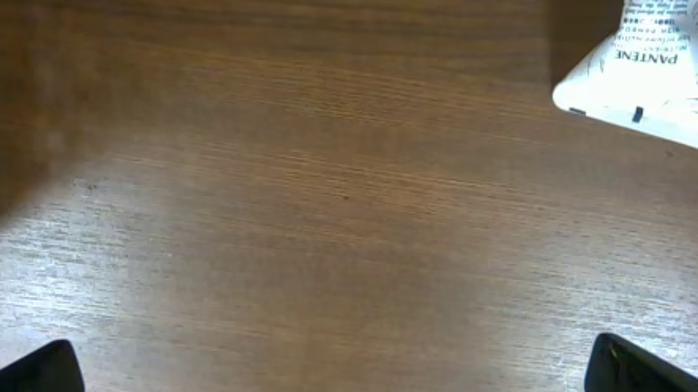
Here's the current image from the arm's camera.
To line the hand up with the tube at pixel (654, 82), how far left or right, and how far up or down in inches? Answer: right by 5.0 in; up by 0.7 in
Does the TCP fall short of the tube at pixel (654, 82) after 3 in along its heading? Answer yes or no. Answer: yes
